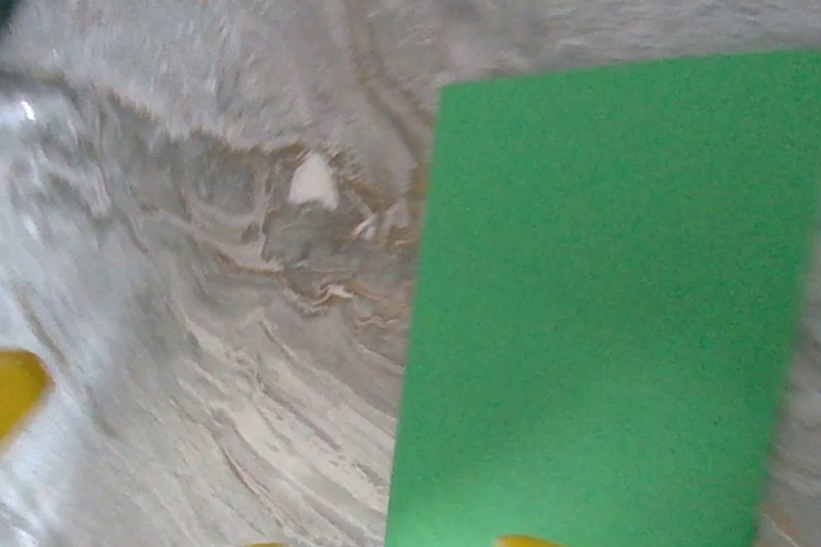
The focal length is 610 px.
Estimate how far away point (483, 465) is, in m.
0.170
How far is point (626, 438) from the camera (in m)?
0.146
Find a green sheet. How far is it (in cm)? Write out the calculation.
Pixel: (622, 217)
Opposite edges: (409, 354), (779, 401)
Size in pixels = sqrt((779 - 409)**2 + (401 - 354)**2) = 373 px
True size ~ 9.4 cm
Depth = focal length * true size / size in pixels = 610 * 9.4 / 373 = 15.4 cm
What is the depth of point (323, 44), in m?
0.192
